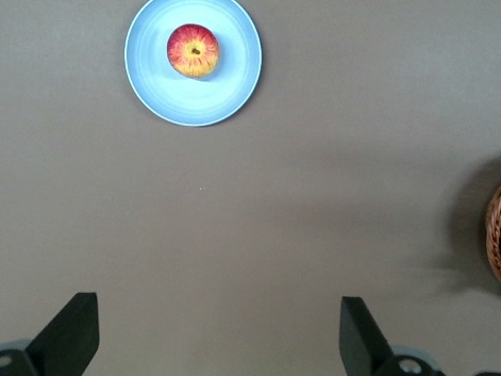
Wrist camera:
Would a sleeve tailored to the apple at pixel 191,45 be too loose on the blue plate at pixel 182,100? no
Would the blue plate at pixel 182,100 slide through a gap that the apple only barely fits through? no
